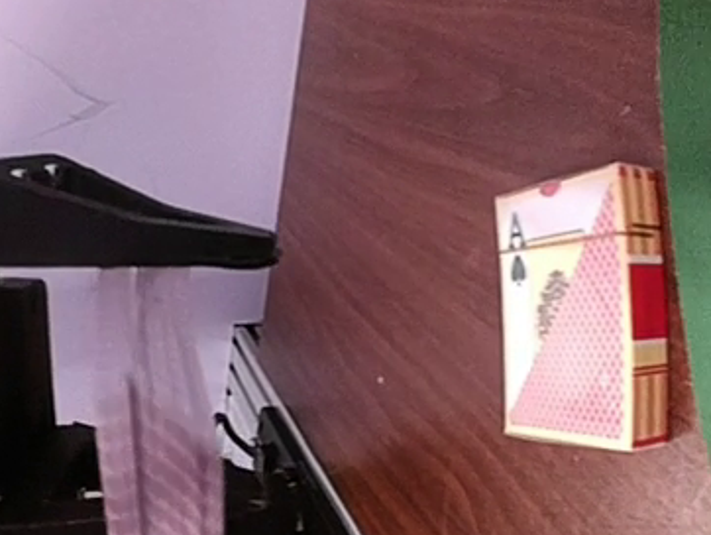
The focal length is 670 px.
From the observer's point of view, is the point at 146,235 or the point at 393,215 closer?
the point at 146,235

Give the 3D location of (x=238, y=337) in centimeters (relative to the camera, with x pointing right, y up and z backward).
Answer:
(-11.2, -6.7, -63.2)

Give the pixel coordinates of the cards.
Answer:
(169, 506)

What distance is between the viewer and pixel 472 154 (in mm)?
307

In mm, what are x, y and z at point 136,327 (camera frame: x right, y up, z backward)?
(-36, -10, -106)

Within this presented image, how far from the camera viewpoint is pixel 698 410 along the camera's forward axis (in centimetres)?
19.0

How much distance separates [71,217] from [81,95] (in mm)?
414

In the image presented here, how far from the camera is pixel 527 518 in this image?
0.263 meters

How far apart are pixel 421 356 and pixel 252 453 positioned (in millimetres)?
263

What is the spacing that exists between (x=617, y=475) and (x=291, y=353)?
324 millimetres

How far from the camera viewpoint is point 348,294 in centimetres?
42.3

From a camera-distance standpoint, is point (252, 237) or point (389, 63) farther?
point (389, 63)

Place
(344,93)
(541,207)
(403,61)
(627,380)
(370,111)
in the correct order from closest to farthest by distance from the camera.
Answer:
(627,380), (541,207), (403,61), (370,111), (344,93)

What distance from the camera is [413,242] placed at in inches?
13.90

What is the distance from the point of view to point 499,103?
28.6 centimetres

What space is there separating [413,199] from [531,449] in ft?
0.486

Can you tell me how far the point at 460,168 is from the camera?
0.316m

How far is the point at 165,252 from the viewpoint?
0.142 m
